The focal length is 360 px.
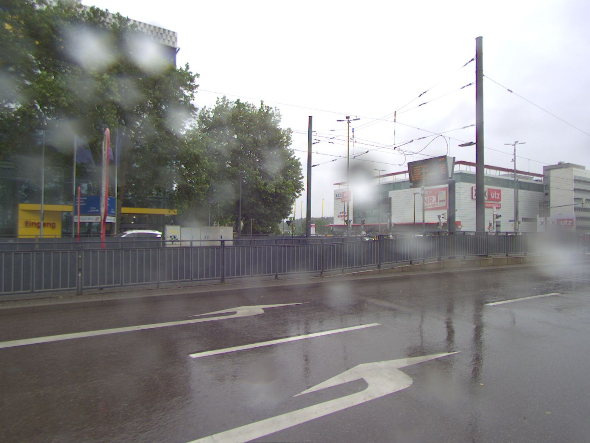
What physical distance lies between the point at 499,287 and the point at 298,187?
31770 mm

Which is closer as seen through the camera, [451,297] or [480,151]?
[451,297]

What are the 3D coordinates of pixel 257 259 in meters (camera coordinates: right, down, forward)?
(-0.90, 0.89, 8.73)

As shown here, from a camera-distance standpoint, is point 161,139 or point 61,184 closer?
point 161,139

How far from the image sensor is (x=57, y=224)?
1899 inches

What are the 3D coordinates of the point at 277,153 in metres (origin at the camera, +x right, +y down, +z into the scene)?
(-2.24, -8.22, 45.42)

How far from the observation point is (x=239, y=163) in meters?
39.0

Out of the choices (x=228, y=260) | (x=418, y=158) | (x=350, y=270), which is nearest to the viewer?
(x=228, y=260)

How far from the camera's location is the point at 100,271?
6782mm

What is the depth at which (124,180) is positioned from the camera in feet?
134

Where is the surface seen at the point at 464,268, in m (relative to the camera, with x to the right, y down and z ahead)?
(5.60, 1.50, 12.25)

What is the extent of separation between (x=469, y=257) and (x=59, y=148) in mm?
33672

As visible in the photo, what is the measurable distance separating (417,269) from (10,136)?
31.5 metres

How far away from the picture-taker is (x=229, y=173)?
39.5 metres

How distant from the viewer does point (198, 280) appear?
7909 millimetres

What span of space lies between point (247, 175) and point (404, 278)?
98.7 feet

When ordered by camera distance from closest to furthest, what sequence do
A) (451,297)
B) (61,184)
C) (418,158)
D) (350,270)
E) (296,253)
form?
1. (296,253)
2. (350,270)
3. (451,297)
4. (418,158)
5. (61,184)

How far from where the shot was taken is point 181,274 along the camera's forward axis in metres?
7.64

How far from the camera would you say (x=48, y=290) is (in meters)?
6.53

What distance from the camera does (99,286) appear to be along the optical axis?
6828mm

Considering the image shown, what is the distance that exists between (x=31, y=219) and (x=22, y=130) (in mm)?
28054

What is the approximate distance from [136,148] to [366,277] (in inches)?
1347

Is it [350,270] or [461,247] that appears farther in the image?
[461,247]
